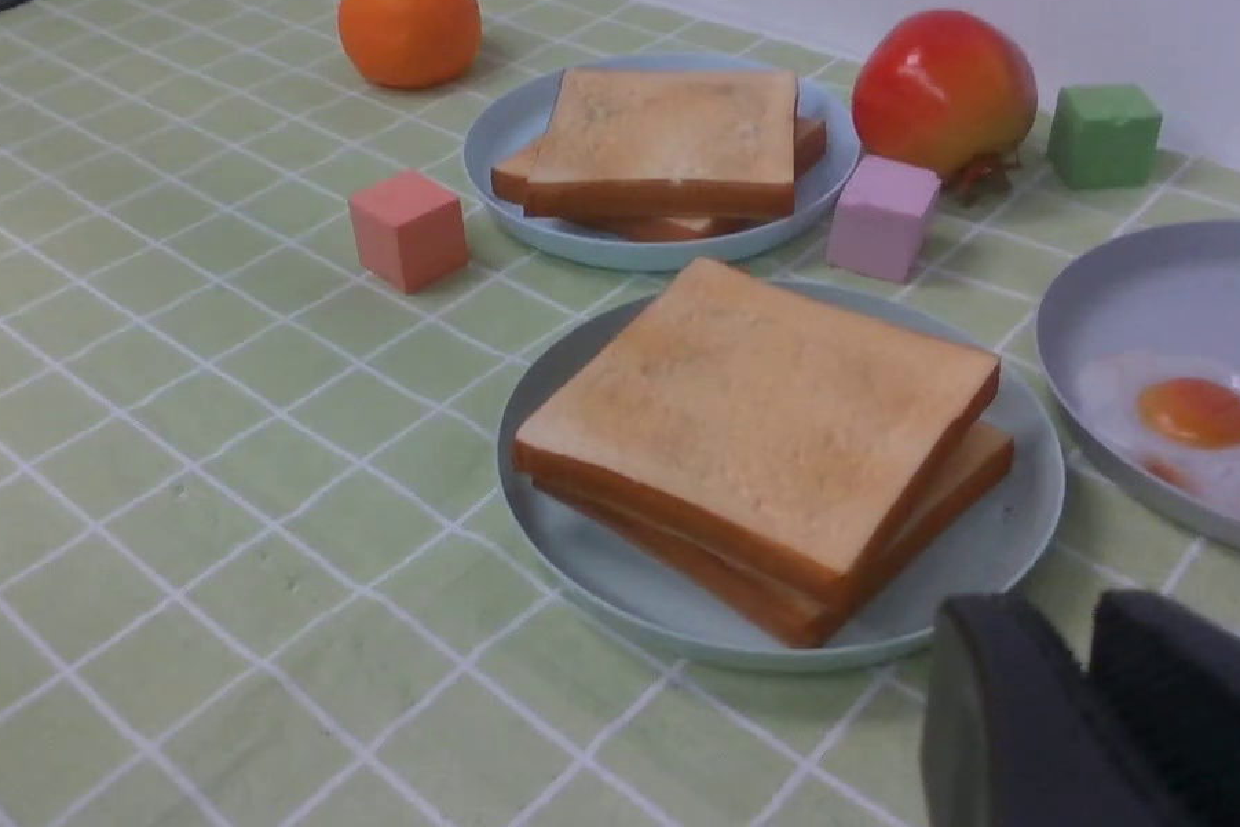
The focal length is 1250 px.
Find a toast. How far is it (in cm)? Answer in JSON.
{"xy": [765, 417], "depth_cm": 39.1}
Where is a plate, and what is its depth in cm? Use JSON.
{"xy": [986, 552], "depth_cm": 39.6}
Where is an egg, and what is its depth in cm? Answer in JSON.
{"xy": [1193, 417], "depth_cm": 42.7}
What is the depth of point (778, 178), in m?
0.52
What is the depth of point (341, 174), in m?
0.62
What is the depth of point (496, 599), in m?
0.40
